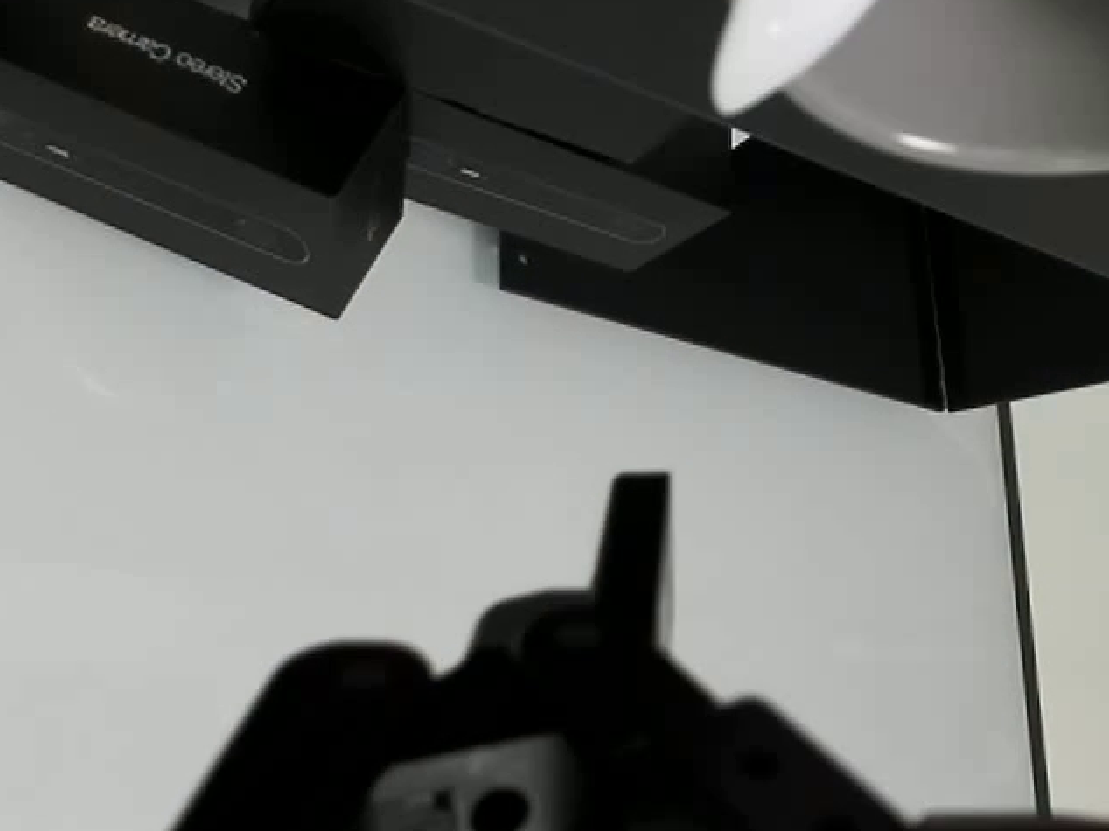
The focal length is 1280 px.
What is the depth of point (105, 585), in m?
0.648
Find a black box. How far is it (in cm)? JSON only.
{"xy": [210, 139], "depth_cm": 56.7}
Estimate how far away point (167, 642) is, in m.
0.661
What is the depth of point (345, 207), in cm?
58.7
